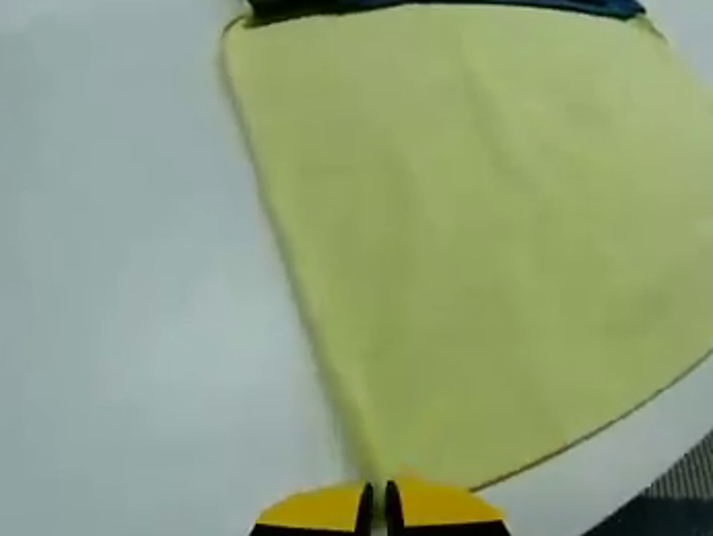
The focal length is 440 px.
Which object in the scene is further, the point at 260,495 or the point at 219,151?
the point at 219,151

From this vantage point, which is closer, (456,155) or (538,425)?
(538,425)

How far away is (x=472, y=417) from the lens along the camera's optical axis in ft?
0.449

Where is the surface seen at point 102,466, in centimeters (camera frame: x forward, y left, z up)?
(11.8, 8.6, -6.5)

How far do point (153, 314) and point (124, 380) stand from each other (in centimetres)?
2.6

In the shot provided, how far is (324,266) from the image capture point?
0.155 metres

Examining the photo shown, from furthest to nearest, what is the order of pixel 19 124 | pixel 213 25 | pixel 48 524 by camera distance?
pixel 213 25
pixel 19 124
pixel 48 524

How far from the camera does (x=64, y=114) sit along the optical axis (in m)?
0.178

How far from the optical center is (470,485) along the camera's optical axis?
0.417ft

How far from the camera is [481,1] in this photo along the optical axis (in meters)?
0.247

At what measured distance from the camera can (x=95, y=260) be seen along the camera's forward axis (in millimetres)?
148

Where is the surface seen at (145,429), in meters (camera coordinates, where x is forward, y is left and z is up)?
(0.125, 0.070, -0.052)

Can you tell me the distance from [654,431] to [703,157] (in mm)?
196

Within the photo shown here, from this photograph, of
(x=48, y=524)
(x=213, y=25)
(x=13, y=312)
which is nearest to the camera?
(x=48, y=524)

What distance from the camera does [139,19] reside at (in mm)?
215

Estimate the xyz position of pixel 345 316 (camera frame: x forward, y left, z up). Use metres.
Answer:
(0.148, 0.004, -0.016)

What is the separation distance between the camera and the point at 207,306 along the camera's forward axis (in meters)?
0.145

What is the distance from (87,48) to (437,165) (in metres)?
0.216

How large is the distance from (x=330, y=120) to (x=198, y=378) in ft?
0.392

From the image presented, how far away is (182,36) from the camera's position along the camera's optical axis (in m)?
0.208

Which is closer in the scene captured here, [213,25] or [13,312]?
[13,312]

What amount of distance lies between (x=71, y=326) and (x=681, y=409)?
9.83 inches

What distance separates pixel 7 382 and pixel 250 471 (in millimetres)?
103
